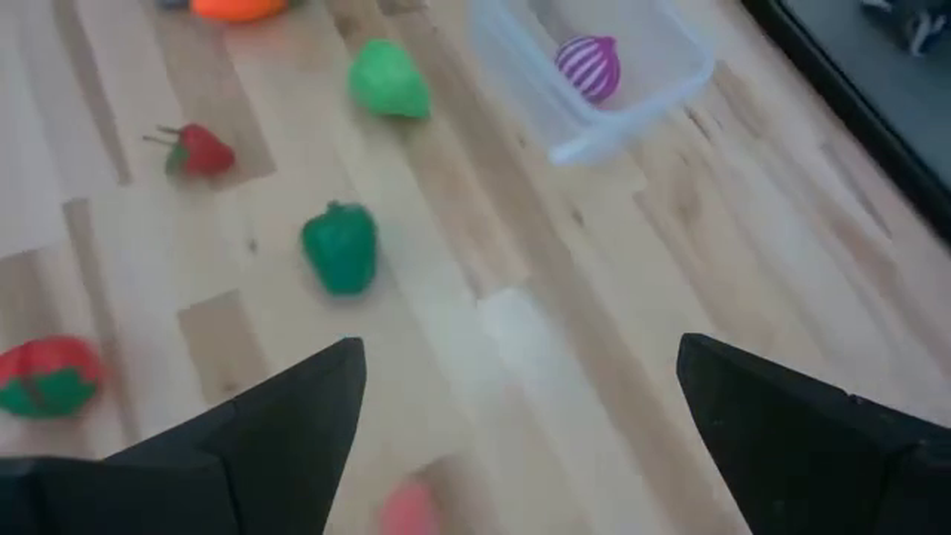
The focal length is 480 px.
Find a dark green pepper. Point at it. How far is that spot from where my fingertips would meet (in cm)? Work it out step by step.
Where the fingertips would meet: pixel (524, 352), depth ≈ 10.9 cm
Dark green pepper: pixel (338, 235), depth ≈ 28.8 cm
Forward = object depth - fingertip depth = 28.8 - 10.9 = 17.9 cm
Right of the fingertips ≈ -9.4 cm
Down from the fingertips ≈ -3.9 cm
Distance = √(forward² + right² + down²) = √(17.9² + (-9.4)² + (-3.9)²) = 20.6 cm
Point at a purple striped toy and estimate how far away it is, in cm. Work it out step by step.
Location: (586, 60)
Opposite edges: (573, 39), (617, 87)
Span in pixels = √((617 - 573)² + (87 - 39)²) = 65 px
Actual span ≈ 5.3 cm
Distance from the camera = focal length × actual span / span in pixels = 480 × 5.3 / 65 = 39.1 cm
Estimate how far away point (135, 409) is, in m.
0.276
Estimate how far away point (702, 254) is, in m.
0.377
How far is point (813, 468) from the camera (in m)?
0.069
